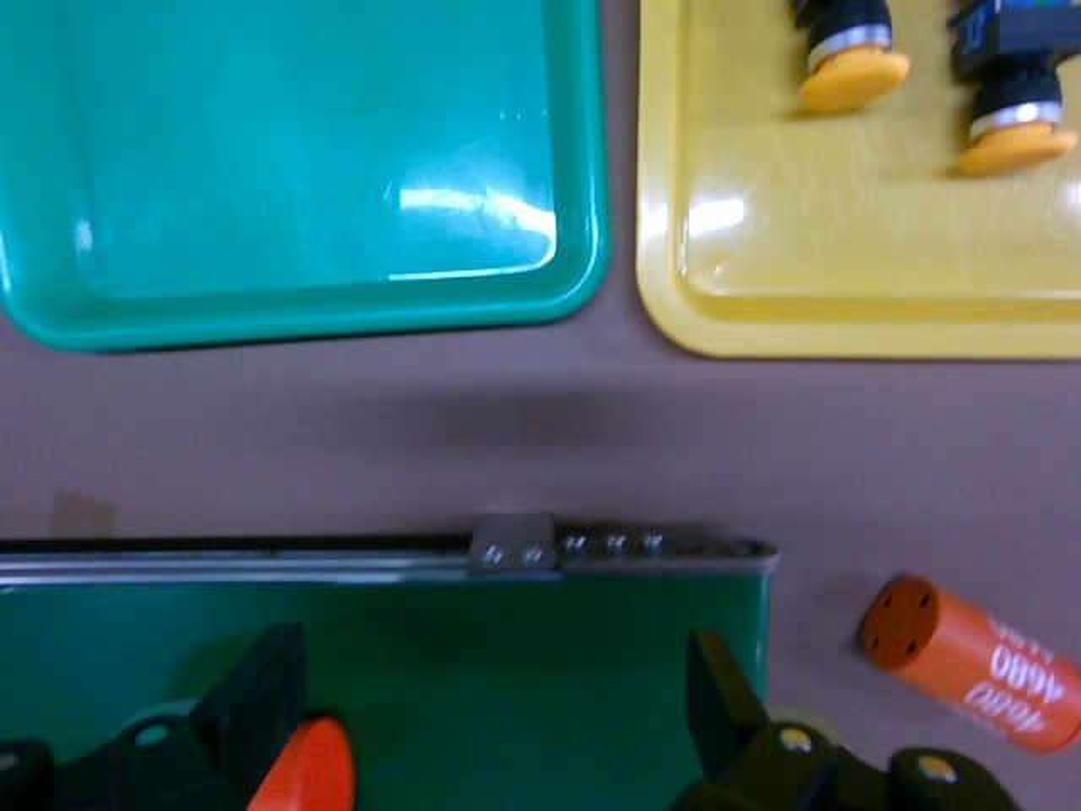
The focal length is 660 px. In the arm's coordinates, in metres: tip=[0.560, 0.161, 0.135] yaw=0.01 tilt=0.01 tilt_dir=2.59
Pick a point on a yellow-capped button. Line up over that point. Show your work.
Yellow-capped button: pixel (853, 76)
Spot straight below the gripper: (519, 524)
Error right in the picture ≈ 0.131 m
Error up in the picture ≈ 0.175 m
Picture right, in the arm's axes = (cos(yaw), sin(yaw)) = (cos(0.01), sin(0.01)) = (1.000, 0.010)
Picture up, in the arm's axes = (-sin(yaw), cos(yaw)) = (-0.010, 1.000)
Move = error right × picture right + error up × picture up = 0.131 × (1.000, 0.010) + 0.175 × (-0.010, 1.000) = (0.129, 0.176) m
Goal = tip + move = (0.560, 0.161) + (0.129, 0.176) = (0.689, 0.337) m
Length of the move = √(0.129² + 0.176²) = 0.218 m
Lined up to begin with (within 0.02 m)? 0.218 ≥ 0.02, so no
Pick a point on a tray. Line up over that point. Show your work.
Tray: pixel (242, 169)
Spot straight below the gripper: (519, 524)
Error right in the picture ≈ -0.119 m
Error up in the picture ≈ 0.151 m
Picture right, in the arm's axes = (cos(yaw), sin(yaw)) = (cos(0.01), sin(0.01)) = (1.000, 0.010)
Picture up, in the arm's axes = (-sin(yaw), cos(yaw)) = (-0.010, 1.000)
Move = error right × picture right + error up × picture up = -0.119 × (1.000, 0.010) + 0.151 × (-0.010, 1.000) = (-0.121, 0.150) m
Goal = tip + move = (0.560, 0.161) + (-0.121, 0.150) = (0.439, 0.311) m
Length of the move = √((-0.121)² + 0.150²) = 0.193 m
Lined up to begin with (within 0.02 m)? 0.193 ≥ 0.02, so no
